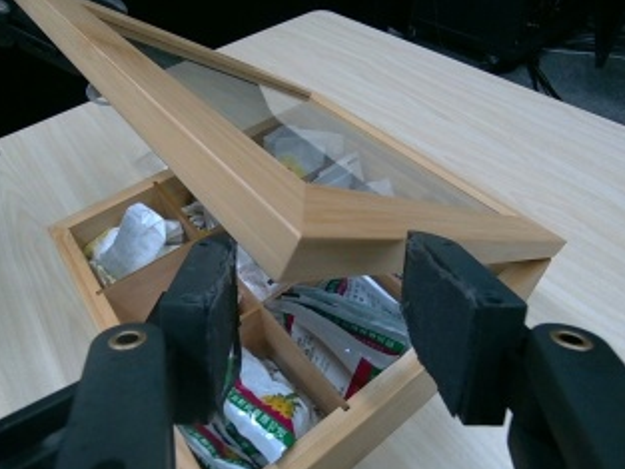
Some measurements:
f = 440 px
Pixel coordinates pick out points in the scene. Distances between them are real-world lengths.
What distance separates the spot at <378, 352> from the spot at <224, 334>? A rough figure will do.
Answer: ~15 cm
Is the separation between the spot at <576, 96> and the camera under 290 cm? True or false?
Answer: true
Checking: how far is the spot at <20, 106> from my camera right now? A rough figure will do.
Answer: ~99 cm
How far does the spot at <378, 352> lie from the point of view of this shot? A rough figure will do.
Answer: ~22 cm
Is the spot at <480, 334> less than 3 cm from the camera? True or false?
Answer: false
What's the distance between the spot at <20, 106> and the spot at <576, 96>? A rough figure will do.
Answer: ~181 cm
